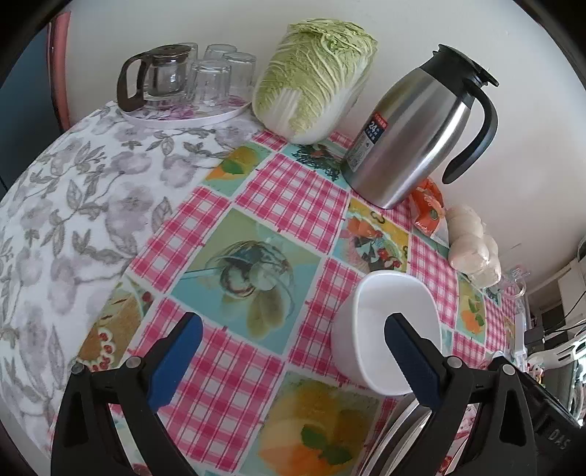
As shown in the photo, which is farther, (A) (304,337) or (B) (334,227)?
(B) (334,227)

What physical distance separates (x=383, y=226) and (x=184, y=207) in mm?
267

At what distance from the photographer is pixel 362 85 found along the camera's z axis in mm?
235

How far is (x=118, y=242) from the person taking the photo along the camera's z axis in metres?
0.18

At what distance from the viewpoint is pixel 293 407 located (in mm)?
165

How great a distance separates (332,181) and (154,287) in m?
0.27

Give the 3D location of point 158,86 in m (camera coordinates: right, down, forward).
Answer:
(-0.228, -0.281, 0.255)

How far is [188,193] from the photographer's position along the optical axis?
22.9 cm

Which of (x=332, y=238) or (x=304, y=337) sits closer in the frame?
(x=304, y=337)

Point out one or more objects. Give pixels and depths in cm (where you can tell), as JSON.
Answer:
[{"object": "glass teapot", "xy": [157, 77]}, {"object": "squarish bowl", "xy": [381, 315], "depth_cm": 23.2}]

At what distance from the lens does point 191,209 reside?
0.728 ft

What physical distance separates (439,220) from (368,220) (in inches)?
5.34

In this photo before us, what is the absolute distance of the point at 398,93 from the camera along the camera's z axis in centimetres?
21.2

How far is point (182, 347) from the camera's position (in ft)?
0.28

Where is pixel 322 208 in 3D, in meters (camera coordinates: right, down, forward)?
(0.039, -0.054, 0.281)

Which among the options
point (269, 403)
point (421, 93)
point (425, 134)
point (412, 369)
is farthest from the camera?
point (425, 134)

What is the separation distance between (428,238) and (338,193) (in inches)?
7.27

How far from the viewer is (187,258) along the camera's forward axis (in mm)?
197
